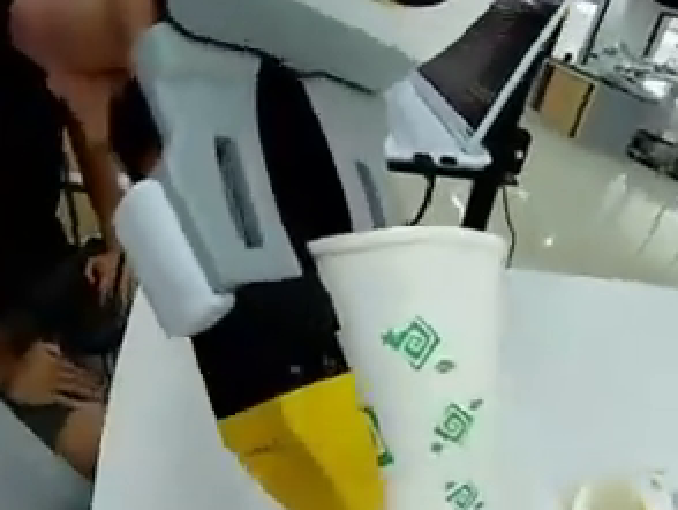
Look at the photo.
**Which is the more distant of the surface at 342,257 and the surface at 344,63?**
Looks like the surface at 344,63.

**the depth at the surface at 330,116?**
That's 5.4 inches.

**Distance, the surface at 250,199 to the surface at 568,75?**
It comes to 189.4 inches.

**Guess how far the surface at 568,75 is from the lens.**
Somewhere near 159.4 inches.

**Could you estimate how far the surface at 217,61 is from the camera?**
It's about 4.3 inches away.

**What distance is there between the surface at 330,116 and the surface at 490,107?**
Roughly 12.6 inches in a straight line.

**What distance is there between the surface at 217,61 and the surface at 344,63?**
It's about 1.5 inches.

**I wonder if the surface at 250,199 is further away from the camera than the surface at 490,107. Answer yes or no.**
No.

